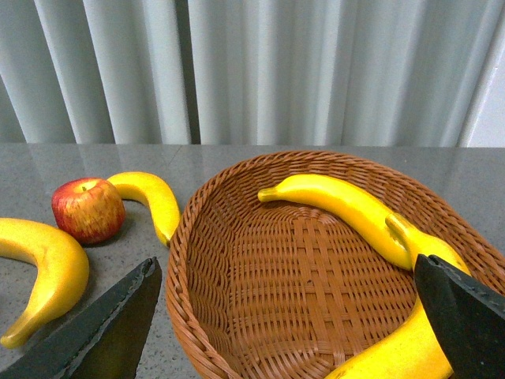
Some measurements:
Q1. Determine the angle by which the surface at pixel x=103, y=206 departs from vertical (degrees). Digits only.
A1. 19

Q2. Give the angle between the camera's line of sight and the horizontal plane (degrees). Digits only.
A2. 29

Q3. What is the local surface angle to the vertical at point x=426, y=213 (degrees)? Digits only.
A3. 27

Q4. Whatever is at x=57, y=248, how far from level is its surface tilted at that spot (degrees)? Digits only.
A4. 8

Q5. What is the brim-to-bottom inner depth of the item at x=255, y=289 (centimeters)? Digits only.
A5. 5.7

